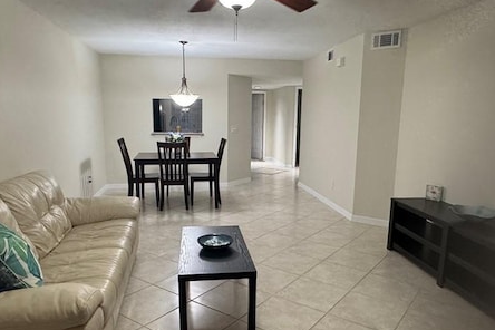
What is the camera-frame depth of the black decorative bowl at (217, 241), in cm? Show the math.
Edges: (197, 241), (232, 241)
Physical size parallel to the image plane ≈ 24.0 cm
Size in the image = 232 - 197 = 35 px
Focal length ≈ 360 px
Distance = focal length · physical size / size in the image = 360 · 24.0 / 35 = 246.9 cm
